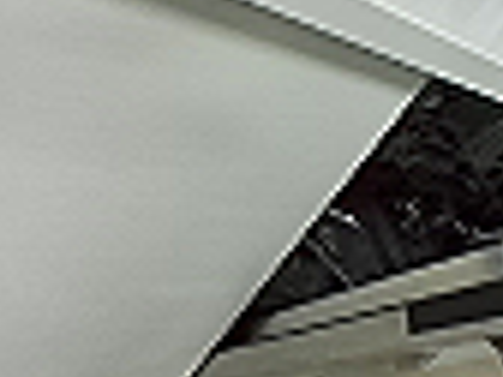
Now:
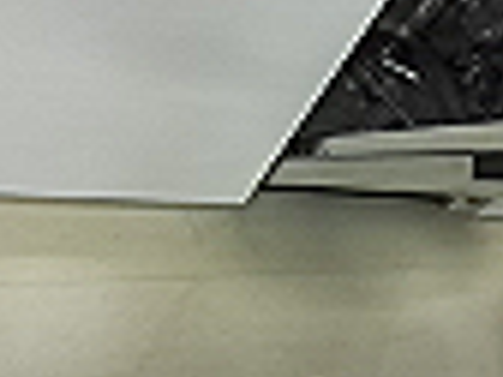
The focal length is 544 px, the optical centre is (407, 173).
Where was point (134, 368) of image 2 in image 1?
out of view
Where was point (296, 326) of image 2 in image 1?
out of view
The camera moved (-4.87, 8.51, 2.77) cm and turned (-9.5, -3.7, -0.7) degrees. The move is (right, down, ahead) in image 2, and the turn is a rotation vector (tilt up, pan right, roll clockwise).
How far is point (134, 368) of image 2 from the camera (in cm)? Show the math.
Match in image 1: out of view, so can't triangulate
Depth ≈ 83.0 cm
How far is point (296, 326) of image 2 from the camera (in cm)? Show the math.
Match in image 1: out of view, so can't triangulate
Depth ≈ 103.3 cm
